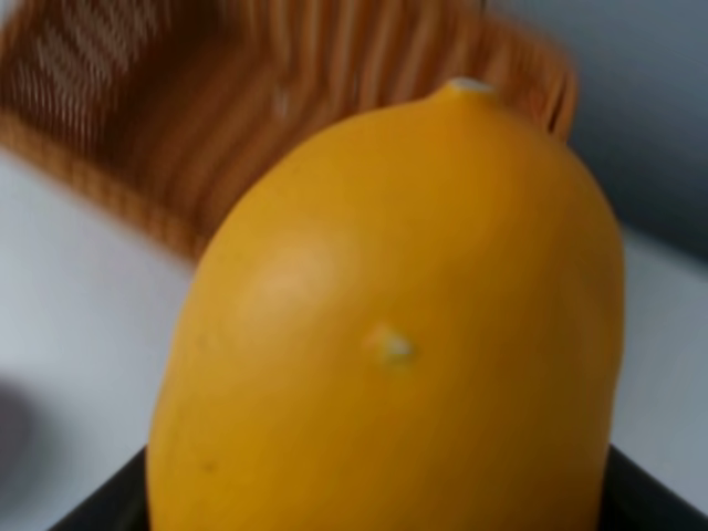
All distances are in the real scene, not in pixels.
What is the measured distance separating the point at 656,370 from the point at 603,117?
0.627 ft

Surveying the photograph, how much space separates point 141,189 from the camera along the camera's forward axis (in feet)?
1.440

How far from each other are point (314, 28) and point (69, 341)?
9.62 inches

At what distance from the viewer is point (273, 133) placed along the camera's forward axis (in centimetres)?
45.0

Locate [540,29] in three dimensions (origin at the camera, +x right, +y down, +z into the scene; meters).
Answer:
(0.124, -0.161, 0.460)

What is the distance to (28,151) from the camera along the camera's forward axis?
37.8 centimetres

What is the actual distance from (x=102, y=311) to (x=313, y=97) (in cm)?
19.3

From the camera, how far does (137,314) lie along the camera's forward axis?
1.341ft

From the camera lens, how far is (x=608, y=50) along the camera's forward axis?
0.445 meters

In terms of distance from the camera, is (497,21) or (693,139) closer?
(497,21)

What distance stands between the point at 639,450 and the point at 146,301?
12.06 inches

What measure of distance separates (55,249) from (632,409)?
0.363 metres

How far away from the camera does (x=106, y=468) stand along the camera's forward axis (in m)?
0.385

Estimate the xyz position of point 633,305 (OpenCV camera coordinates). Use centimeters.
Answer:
(17.3, 2.5, 42.6)

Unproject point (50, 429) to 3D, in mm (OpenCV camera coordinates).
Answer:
(-175, 93, 389)

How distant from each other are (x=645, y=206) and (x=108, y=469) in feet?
1.459

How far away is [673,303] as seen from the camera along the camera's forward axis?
427 millimetres

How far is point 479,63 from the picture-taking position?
0.395 meters

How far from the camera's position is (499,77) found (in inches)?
15.44
